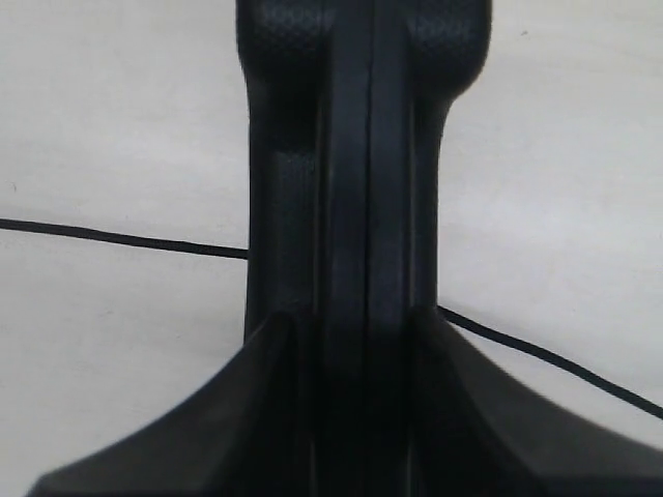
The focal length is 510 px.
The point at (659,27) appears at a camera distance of 319 millimeters.
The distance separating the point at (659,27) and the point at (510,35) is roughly 92 millimeters.
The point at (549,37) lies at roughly 321 millimeters from the camera.
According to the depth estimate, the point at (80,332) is 331 millimeters from the camera.
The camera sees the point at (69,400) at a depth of 332 millimeters.
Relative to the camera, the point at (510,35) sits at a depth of 322 millimeters.
